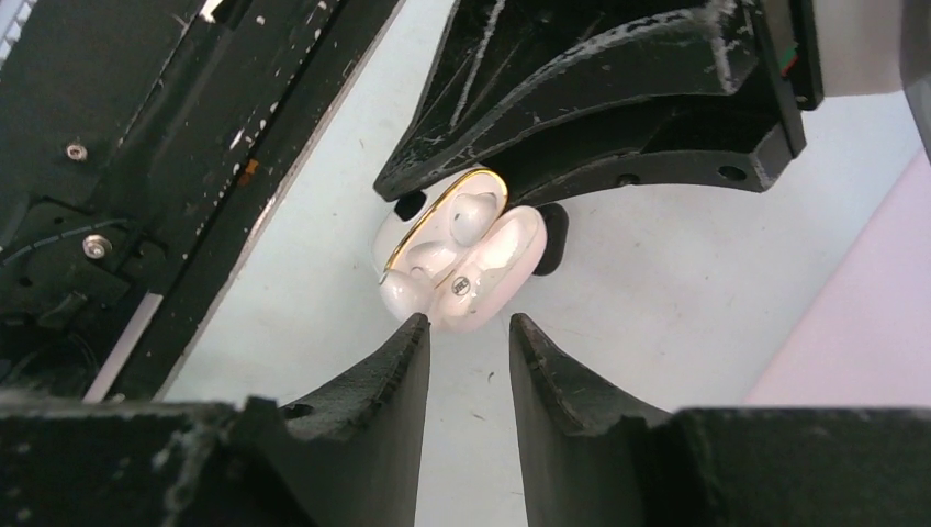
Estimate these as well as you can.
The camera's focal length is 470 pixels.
1. In a largest-first ranking, would it be wrong to place the charging case at (457, 251) behind the earbud at (473, 211)? Format: JSON
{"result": "yes"}
2. When grasped by the same hand, would the earbud at (473, 211) stick out further from the fingers than the charging case at (457, 251)? Format: JSON
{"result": "no"}
